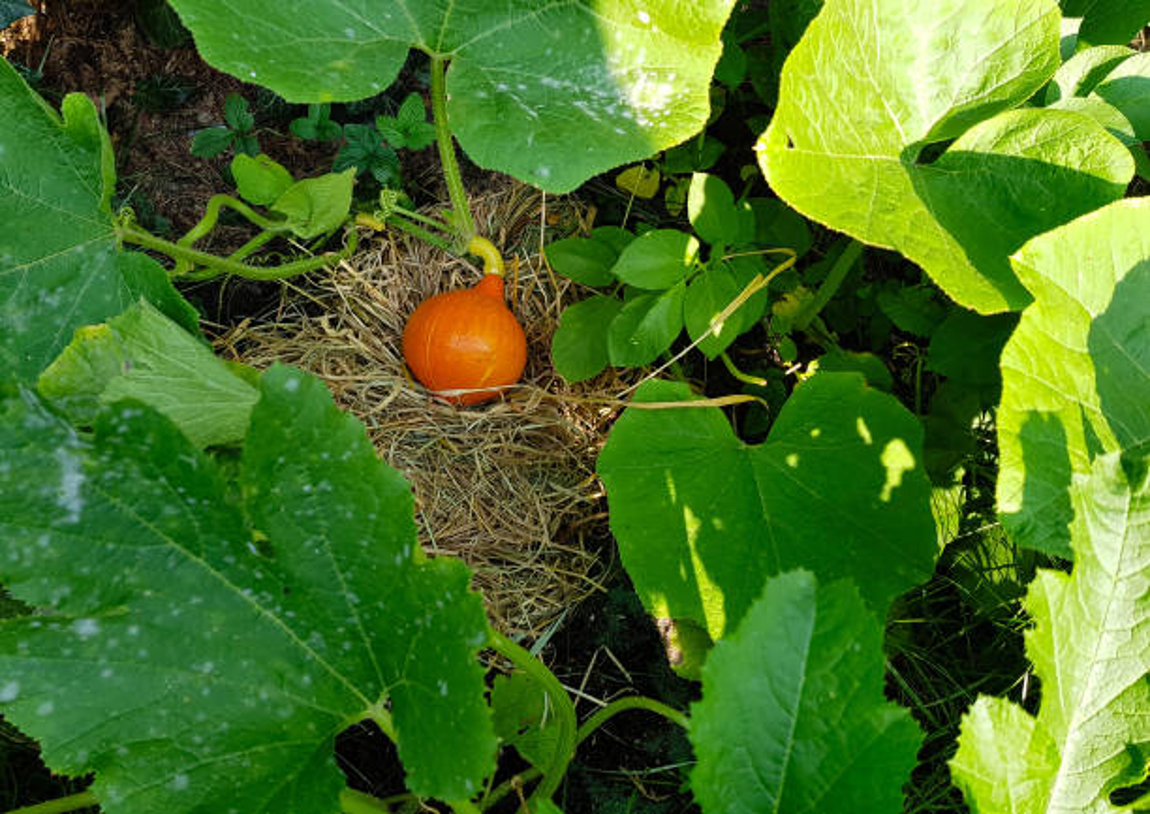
- lens-to-orange pumpkin distance: 1.23 m
- the large green leaf at (767, 499) distance to camera: 1.10 m
- depth reading for the green stem at (232, 264): 1.19 m
- nearer to lens (the point at (575, 593) / the point at (837, 512)): the point at (837, 512)
- Euclidean the orange pumpkin at (466, 343)–the large green leaf at (767, 499): 0.31 m
